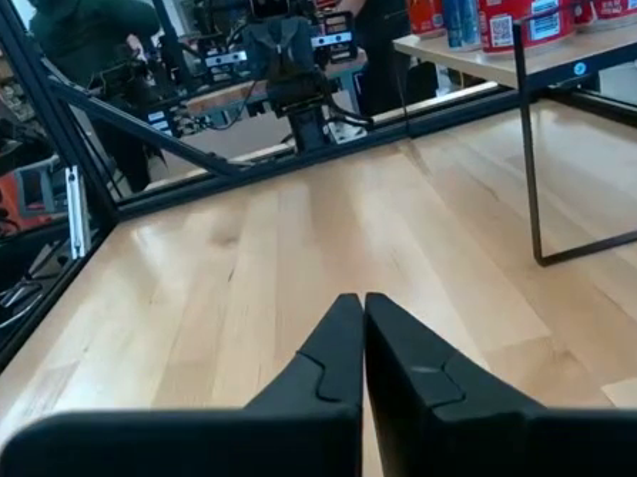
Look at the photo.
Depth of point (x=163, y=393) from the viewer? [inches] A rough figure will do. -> Roughly 14in.
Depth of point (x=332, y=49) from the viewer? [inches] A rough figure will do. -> Roughly 21in.
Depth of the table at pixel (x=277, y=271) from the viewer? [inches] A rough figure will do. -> Roughly 18in.
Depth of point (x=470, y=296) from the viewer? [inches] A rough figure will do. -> Roughly 14in.
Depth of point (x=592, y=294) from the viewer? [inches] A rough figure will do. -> Roughly 12in.
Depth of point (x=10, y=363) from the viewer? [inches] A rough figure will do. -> Roughly 18in.
